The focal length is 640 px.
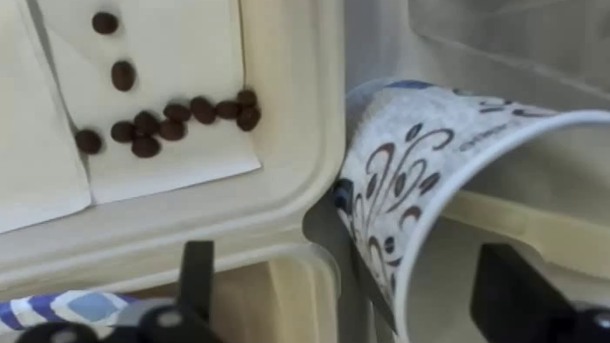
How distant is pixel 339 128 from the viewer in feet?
0.727

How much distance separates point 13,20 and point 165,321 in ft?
0.464

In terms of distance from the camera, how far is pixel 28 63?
8.46 inches

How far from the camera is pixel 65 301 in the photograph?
20.8 centimetres

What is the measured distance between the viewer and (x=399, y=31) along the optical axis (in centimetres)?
26.3

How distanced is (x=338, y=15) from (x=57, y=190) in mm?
117

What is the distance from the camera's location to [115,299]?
216mm

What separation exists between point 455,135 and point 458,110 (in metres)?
0.019

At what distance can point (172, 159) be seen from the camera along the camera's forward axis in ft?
0.799

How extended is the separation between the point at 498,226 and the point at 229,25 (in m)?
0.117

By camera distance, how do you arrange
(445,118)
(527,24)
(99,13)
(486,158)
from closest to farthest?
1. (486,158)
2. (445,118)
3. (99,13)
4. (527,24)

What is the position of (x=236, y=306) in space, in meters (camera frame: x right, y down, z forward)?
(-0.031, 0.060, 0.281)

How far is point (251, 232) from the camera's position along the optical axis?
0.229 metres

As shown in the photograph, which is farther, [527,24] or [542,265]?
[527,24]

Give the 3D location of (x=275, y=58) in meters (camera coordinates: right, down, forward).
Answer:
(-0.011, -0.040, 0.230)

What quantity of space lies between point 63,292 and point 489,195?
0.490 ft

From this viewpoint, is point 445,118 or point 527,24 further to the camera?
point 527,24

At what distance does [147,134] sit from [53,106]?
0.036 m

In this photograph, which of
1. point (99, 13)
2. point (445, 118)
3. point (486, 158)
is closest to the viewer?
point (486, 158)

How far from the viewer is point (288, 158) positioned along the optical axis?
237 mm

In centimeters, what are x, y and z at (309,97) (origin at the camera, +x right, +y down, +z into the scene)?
(0.1, -2.5, 22.2)

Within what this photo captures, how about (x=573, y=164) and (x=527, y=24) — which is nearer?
(x=573, y=164)

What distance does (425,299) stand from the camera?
0.206 metres
